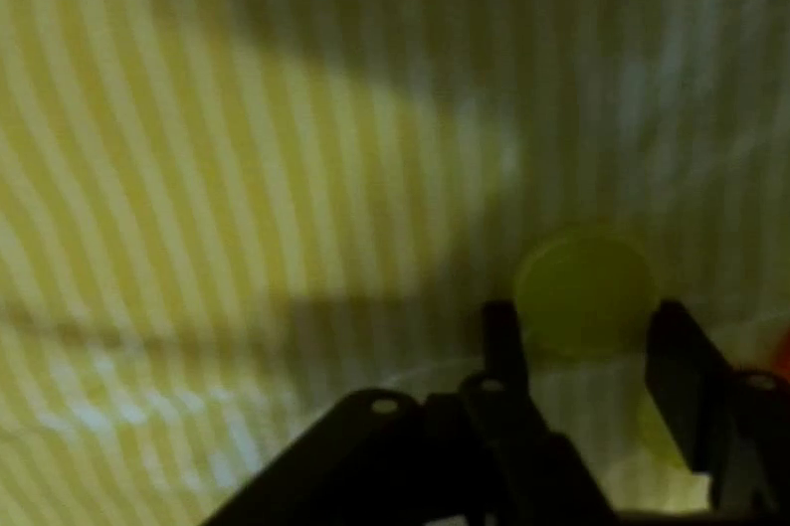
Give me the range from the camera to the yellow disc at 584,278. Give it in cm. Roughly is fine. 16 centimetres
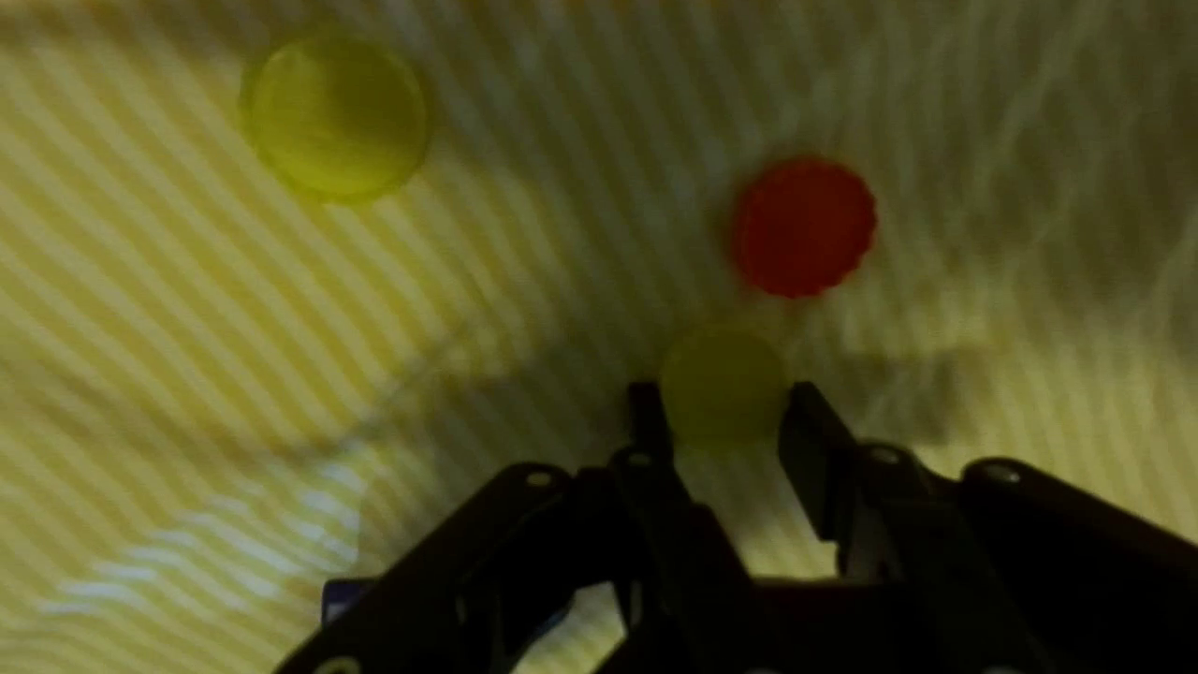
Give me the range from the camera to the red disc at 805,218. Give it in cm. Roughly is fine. 15 centimetres
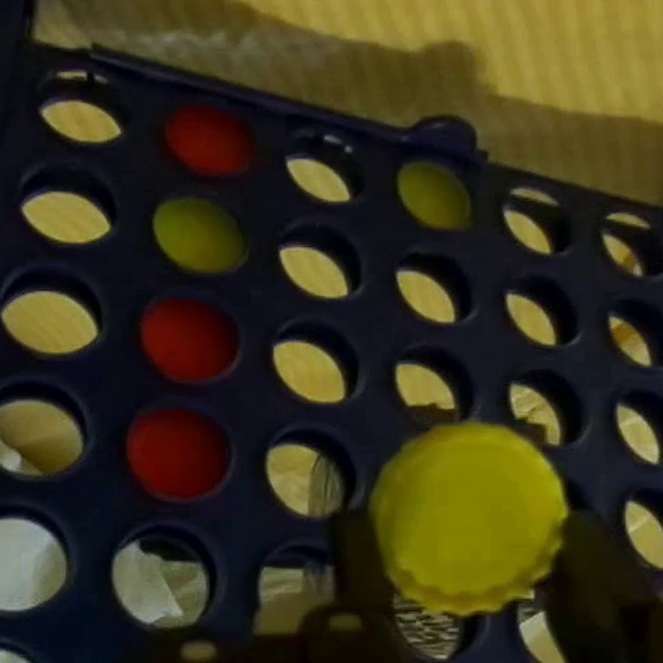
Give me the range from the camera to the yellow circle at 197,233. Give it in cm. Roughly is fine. 26 centimetres
